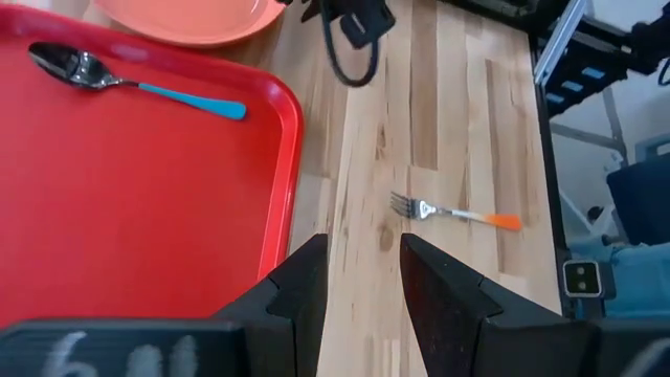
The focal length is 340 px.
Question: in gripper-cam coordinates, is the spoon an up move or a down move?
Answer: up

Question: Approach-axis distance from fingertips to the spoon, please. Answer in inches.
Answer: 9.9

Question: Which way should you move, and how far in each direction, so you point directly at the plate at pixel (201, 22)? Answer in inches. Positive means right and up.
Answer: [-7.0, 4.3]

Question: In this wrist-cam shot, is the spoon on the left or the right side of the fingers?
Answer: left

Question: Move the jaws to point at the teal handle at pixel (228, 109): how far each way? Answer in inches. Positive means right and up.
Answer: [-5.2, 0.5]

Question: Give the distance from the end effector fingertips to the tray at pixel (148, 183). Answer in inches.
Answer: 11.8

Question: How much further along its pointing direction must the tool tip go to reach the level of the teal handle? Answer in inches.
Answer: 11.5

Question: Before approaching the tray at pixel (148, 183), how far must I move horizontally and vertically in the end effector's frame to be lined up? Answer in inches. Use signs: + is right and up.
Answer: [-7.8, -2.0]

